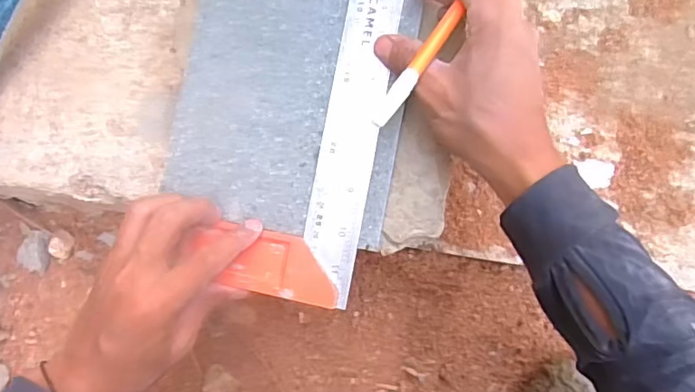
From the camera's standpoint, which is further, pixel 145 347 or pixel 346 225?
pixel 346 225

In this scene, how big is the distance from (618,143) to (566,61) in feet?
0.267

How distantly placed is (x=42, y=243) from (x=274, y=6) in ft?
1.145

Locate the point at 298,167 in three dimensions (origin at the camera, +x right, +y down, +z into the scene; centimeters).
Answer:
(-3.4, -2.0, 36.7)

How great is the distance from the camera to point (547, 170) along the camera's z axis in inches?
11.77

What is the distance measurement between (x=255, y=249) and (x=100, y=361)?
115 mm

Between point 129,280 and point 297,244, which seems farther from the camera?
point 297,244

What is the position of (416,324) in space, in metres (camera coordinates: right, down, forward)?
(0.062, 0.116, 0.499)

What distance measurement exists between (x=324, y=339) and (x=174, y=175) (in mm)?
227

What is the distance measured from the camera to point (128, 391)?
317 millimetres

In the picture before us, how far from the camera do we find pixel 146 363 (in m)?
0.319

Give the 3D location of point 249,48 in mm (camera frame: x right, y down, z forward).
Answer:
(-69, -104, 372)

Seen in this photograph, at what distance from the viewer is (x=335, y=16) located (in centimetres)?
36.8

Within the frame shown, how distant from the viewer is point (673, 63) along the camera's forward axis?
46.6cm

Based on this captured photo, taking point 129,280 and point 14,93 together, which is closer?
point 129,280

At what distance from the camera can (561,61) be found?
0.469m

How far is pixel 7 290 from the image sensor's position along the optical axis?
541 mm

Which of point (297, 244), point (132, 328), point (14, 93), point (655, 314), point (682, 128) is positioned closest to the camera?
point (655, 314)

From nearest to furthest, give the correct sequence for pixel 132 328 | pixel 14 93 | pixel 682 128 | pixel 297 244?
pixel 132 328
pixel 297 244
pixel 14 93
pixel 682 128

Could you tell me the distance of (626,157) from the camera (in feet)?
1.515

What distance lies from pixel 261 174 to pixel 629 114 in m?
0.315

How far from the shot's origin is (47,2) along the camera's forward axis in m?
0.411

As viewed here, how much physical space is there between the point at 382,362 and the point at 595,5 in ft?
1.208
